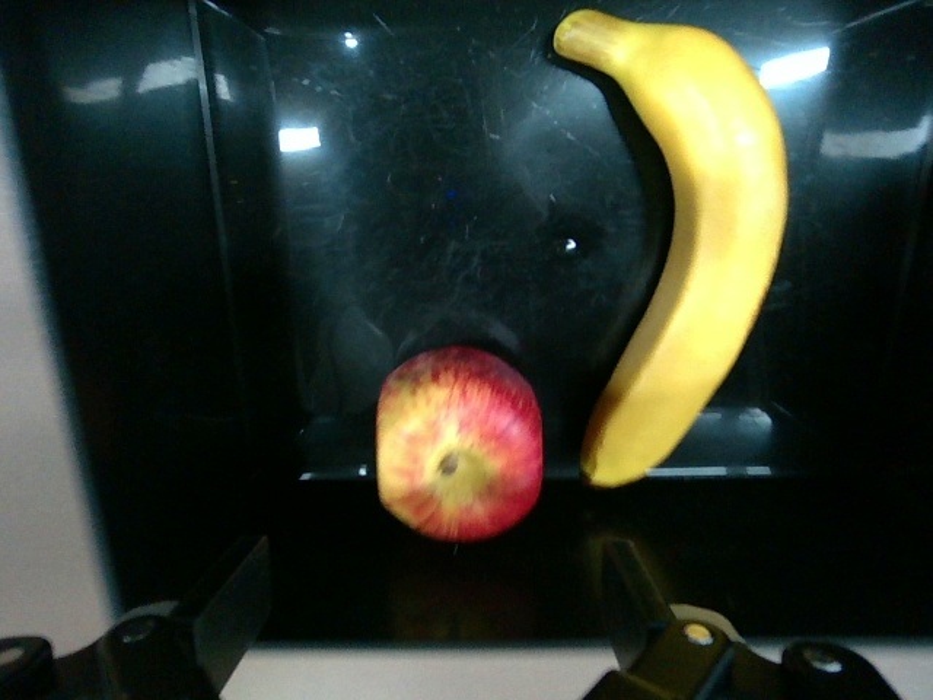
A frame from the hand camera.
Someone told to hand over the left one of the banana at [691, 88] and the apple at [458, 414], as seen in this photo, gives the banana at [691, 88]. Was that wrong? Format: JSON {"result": "yes"}
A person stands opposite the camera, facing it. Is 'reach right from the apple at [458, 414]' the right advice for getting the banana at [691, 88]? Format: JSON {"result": "no"}
